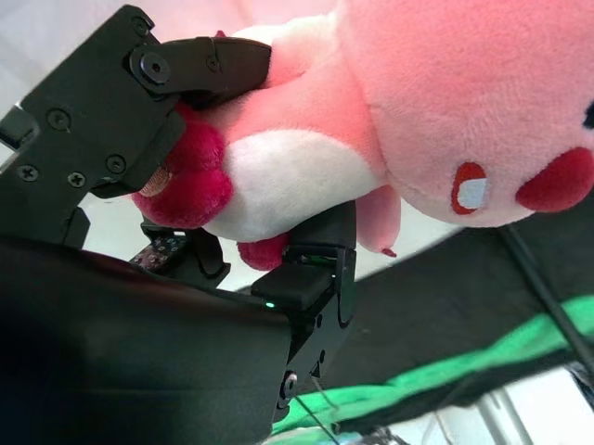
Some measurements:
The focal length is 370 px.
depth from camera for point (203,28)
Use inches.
6.5 inches
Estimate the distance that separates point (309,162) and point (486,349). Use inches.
27.4 inches
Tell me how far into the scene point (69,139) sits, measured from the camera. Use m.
0.068 meters
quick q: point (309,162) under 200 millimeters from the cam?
yes
